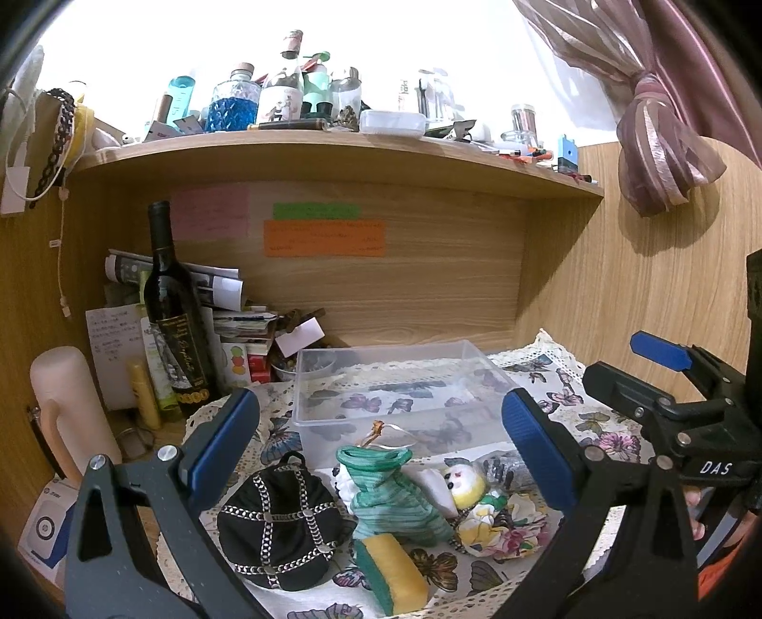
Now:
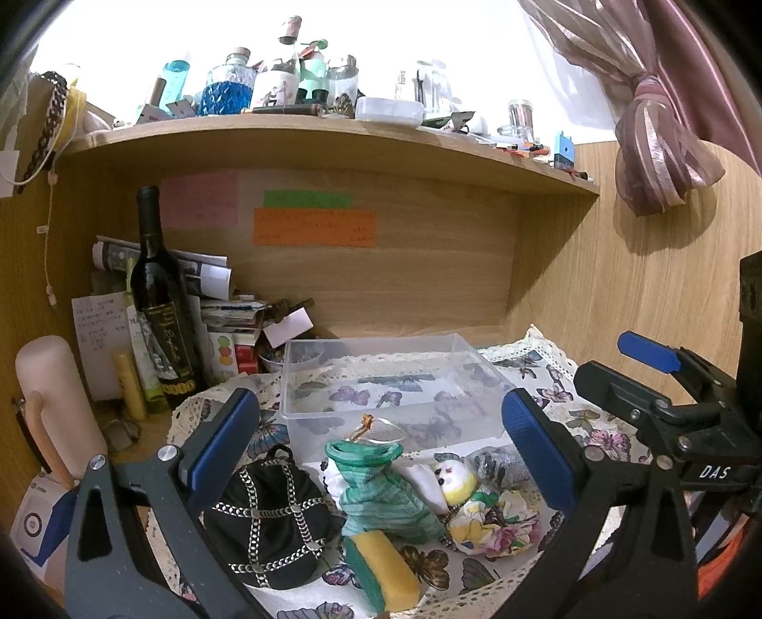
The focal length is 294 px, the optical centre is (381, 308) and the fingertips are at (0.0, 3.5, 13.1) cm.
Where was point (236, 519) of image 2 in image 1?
[249, 523]
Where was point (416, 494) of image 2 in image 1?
[426, 498]
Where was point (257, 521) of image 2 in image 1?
[270, 525]
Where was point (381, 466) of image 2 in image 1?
[391, 471]
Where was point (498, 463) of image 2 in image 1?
[507, 466]
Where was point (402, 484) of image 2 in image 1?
[412, 487]
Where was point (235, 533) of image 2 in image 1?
[247, 536]
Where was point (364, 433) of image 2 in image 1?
[375, 439]
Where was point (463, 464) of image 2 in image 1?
[472, 468]
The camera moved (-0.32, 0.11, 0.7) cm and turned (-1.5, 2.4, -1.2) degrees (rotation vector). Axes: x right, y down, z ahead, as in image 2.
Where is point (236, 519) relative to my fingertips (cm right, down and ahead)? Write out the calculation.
Same point in image 1: (249, 523)
Lens distortion: too large to triangulate
Estimated depth: about 15.6 cm
Right of the camera: about -10.7 cm
Down from the camera: about 15.8 cm
Offset = (right, down, depth) - fingertips = (-10.7, 15.8, 15.6) - (0.0, 3.5, 13.1) = (-10.7, 12.3, 2.5) cm
Between the fingers? no
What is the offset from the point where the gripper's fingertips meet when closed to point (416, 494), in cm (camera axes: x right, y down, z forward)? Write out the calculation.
Same point in image 1: (426, 498)
Lens distortion: too large to triangulate
Estimated depth: about 19.2 cm
Right of the camera: about 2.8 cm
Down from the camera: about 14.4 cm
Offset = (right, down, depth) - fingertips = (2.8, 14.4, 19.2) - (0.0, 3.5, 13.1) = (2.8, 10.9, 6.1) cm
Between the fingers? no
